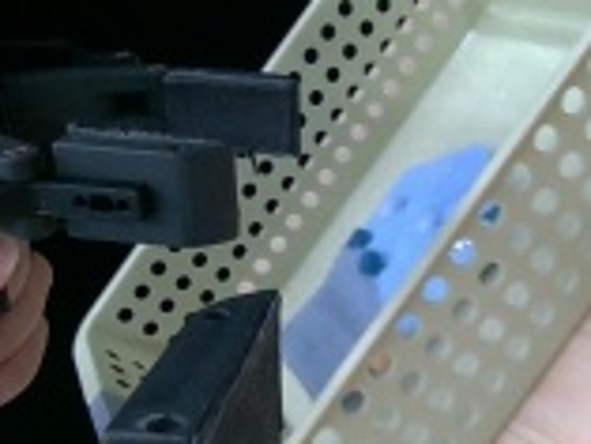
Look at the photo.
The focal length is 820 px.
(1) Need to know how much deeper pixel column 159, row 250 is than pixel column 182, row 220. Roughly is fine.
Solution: Around 24 cm, I think.
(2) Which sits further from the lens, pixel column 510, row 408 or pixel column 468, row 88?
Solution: Pixel column 468, row 88 is farther.
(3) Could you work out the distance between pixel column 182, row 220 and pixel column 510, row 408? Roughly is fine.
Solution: Straight line: 16 cm.
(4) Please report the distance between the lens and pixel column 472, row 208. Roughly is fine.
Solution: Maybe 25 cm.
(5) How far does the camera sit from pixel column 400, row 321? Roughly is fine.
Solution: Around 26 cm.
